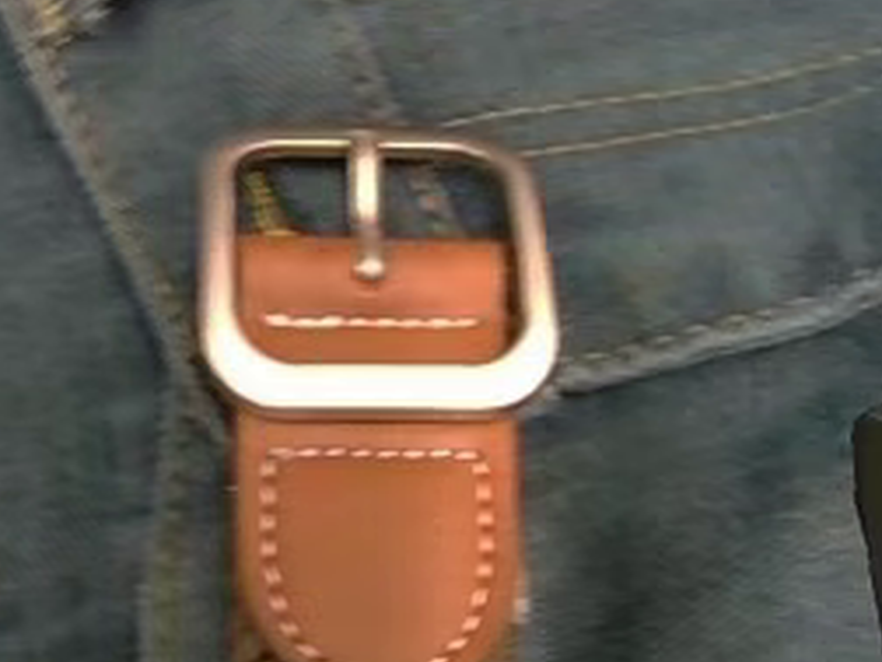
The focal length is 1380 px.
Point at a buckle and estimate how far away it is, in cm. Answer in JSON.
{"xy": [264, 383], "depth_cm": 14.6}
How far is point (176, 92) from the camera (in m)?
0.183
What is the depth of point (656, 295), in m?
0.169
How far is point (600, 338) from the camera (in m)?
0.167
